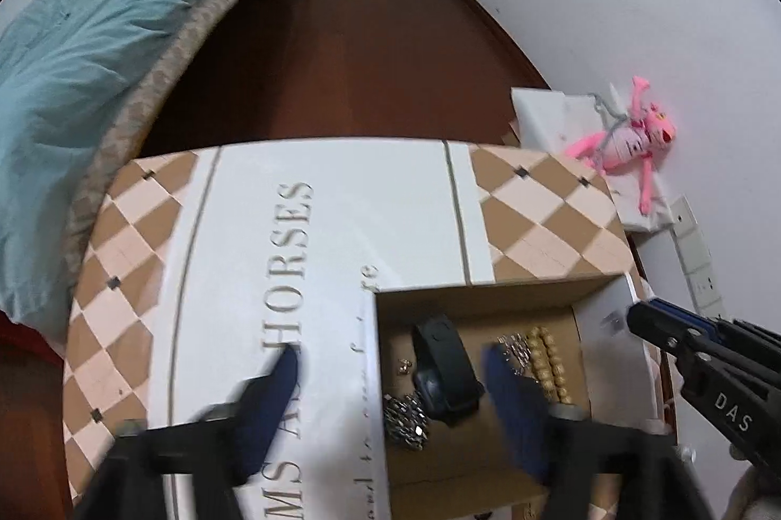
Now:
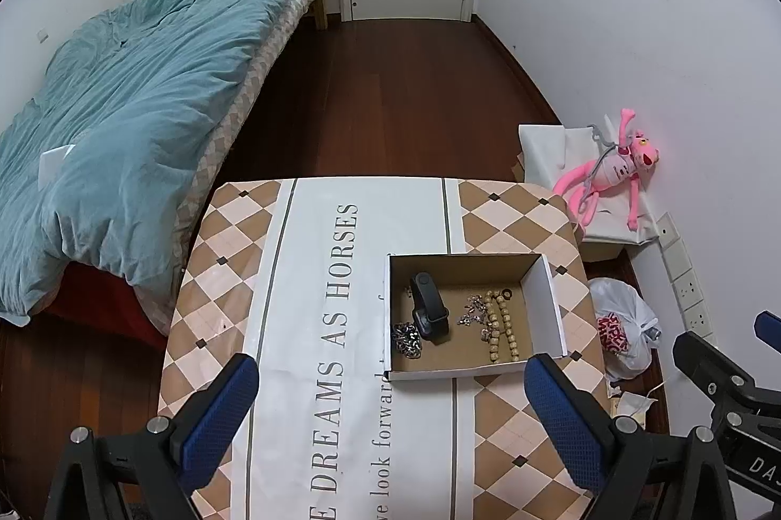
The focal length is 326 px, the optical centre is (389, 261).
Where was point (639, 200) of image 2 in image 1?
[652, 182]
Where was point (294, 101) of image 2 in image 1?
[248, 66]
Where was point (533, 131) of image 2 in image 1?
[529, 96]
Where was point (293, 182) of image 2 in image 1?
[216, 153]
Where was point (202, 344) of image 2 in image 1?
[97, 416]
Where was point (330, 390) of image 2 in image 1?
[285, 503]
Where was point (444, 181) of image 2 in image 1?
[448, 147]
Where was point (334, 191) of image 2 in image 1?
[277, 163]
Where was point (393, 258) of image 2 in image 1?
[384, 293]
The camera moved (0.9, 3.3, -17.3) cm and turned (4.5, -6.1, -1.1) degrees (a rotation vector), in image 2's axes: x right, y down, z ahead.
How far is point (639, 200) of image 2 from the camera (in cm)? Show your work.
Match in image 1: (652, 182)
Lens distortion: too large to triangulate
Estimated depth ≈ 71.2 cm
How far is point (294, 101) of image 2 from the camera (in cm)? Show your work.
Match in image 1: (248, 66)
Lens distortion: too large to triangulate
Estimated depth ≈ 130.5 cm
